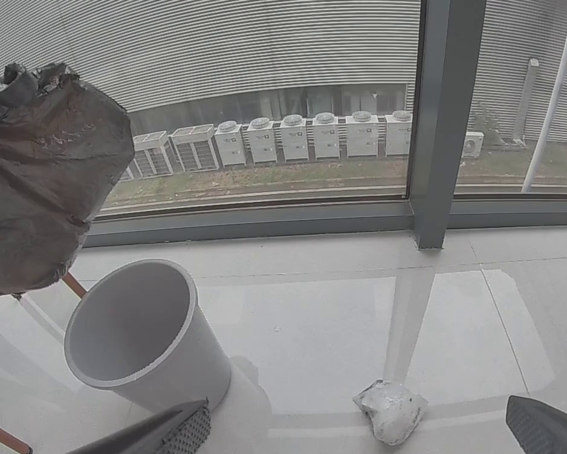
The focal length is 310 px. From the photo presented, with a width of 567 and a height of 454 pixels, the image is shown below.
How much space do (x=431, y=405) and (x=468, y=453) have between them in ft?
0.36

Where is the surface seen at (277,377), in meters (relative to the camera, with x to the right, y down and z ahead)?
(-0.021, 0.292, 0.580)

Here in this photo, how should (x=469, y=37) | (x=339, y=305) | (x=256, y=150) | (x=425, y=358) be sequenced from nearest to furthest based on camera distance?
(x=469, y=37)
(x=425, y=358)
(x=339, y=305)
(x=256, y=150)

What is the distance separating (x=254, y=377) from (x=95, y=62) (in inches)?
33.08

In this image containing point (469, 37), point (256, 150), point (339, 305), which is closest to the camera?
point (469, 37)

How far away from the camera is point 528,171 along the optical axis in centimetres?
73.6

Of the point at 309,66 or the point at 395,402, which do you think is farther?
the point at 309,66

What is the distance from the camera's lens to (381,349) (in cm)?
57.7

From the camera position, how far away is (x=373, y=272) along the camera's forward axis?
2.414ft

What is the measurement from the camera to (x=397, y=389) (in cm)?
48.7

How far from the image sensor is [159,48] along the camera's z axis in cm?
69.2

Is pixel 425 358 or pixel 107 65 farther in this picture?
pixel 107 65

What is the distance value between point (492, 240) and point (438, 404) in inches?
19.68

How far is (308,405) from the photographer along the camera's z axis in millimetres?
524

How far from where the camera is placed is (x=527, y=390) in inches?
16.72

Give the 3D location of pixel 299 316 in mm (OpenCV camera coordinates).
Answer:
(31, 197, 682)

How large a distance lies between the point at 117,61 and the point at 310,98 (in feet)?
1.62

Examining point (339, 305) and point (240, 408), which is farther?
point (339, 305)

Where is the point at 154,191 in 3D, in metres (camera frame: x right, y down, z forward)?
(-0.410, -0.112, 0.989)

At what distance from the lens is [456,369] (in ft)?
1.65

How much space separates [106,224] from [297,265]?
2.262ft

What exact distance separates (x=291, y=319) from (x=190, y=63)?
2.088 ft

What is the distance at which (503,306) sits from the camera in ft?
1.89
